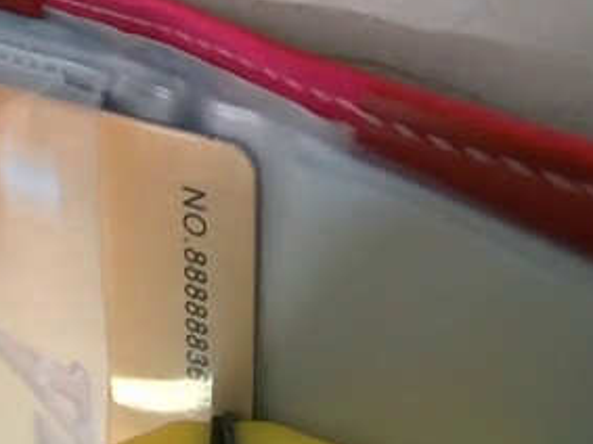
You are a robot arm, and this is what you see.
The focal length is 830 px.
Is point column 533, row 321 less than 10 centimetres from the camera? Yep
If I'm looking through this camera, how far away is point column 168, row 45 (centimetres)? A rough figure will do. Approximately 8 centimetres
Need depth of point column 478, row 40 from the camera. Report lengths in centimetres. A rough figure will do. Approximately 7 centimetres
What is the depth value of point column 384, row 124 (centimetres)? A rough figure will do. Approximately 7 centimetres
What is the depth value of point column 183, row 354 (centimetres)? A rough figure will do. Approximately 9 centimetres
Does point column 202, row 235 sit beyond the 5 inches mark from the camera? Nope
